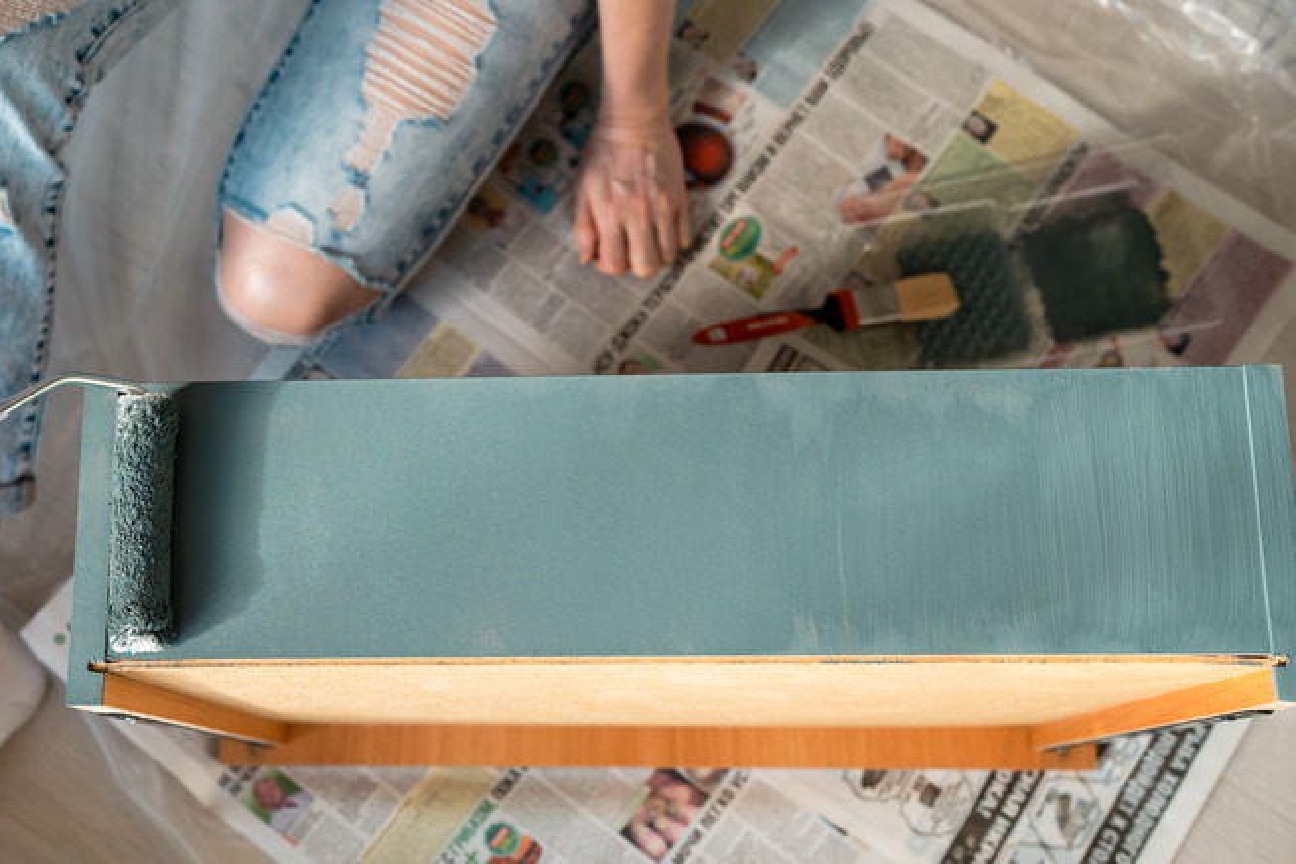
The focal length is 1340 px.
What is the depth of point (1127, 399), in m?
0.624
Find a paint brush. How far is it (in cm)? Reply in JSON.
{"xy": [847, 310], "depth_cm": 101.1}
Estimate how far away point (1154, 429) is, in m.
0.622
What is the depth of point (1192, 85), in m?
1.059
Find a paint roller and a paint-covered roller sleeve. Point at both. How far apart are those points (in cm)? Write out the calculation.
Paint roller: at (131, 484), depth ≈ 61.5 cm
Paint-covered roller sleeve: at (141, 521), depth ≈ 61.7 cm
Offset across the image ≈ 1.8 cm
Depth offset = 61.7 - 61.5 = 0.2 cm
Straight-line distance = √(offset across the image² + depth offset²) = √(1.8² + 0.2²) = 1.8 cm
